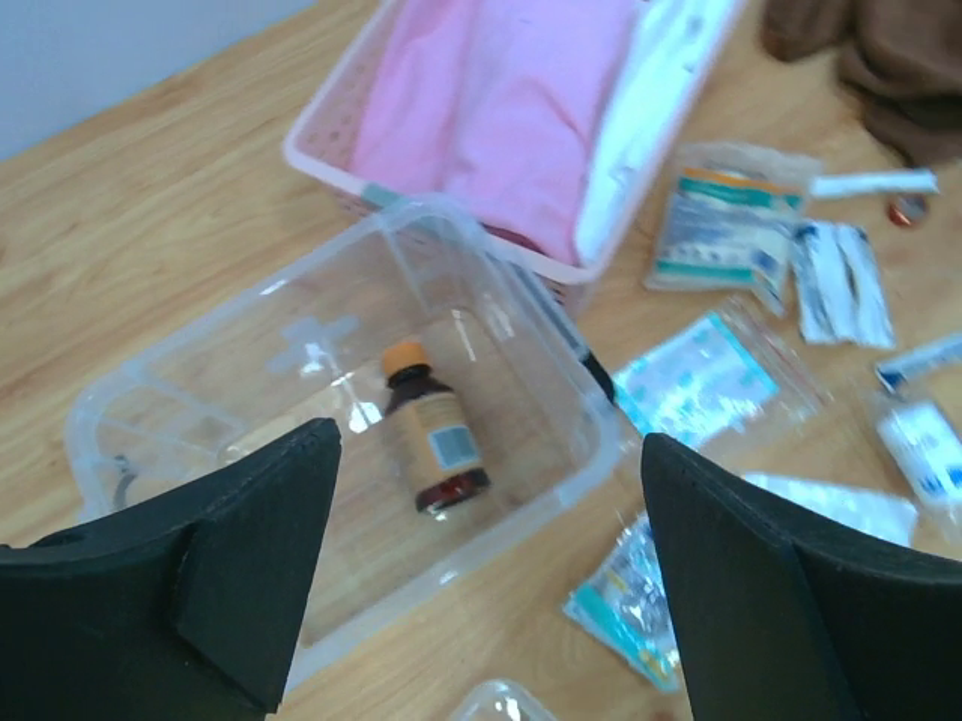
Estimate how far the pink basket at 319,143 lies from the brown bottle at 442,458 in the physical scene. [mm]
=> 217 millimeters
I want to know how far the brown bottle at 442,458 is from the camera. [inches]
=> 12.7 inches
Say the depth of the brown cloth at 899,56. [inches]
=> 15.6 inches
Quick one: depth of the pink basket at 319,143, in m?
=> 0.375 meters
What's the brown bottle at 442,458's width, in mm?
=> 39 millimeters
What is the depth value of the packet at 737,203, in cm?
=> 38.9 centimeters
